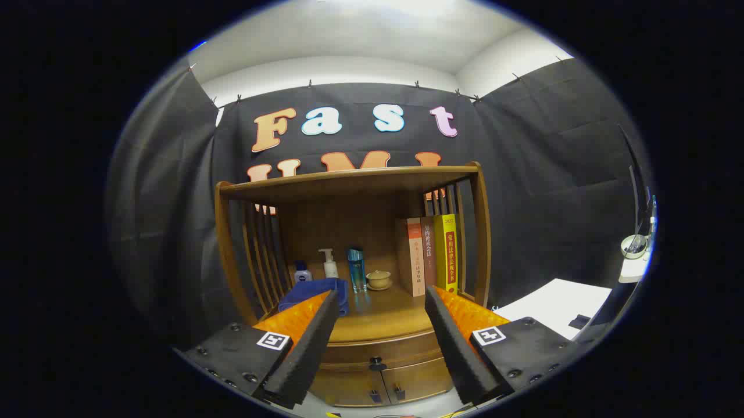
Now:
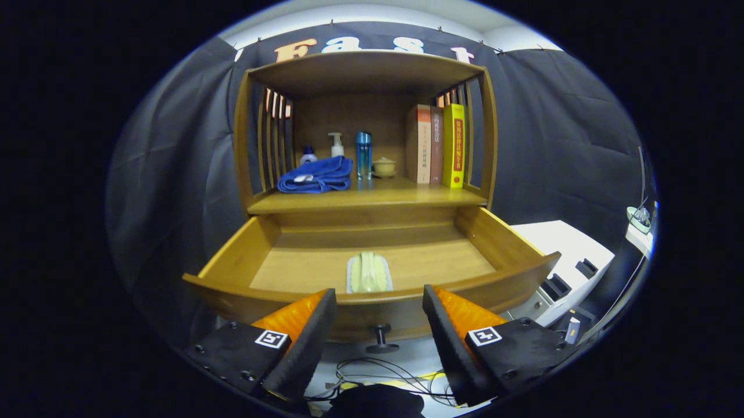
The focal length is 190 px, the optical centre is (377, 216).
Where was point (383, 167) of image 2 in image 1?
[378, 282]
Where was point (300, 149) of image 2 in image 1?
[292, 262]
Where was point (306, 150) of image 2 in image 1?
[298, 265]
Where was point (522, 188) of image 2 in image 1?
[515, 255]
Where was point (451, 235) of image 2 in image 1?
hidden
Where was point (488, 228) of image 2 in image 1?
hidden
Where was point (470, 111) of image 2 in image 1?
[461, 221]
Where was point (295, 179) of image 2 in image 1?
hidden
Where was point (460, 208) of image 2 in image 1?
hidden
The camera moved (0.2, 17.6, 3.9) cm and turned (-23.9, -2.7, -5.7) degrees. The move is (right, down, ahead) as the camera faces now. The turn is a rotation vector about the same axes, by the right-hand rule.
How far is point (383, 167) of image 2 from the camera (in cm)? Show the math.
Match in image 1: (378, 282)
Lens distortion: too large to triangulate
Depth by eye ≈ 62.2 cm
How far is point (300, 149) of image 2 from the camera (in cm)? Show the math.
Match in image 1: (292, 262)
Lens distortion: too large to triangulate
Depth by eye ≈ 64.8 cm
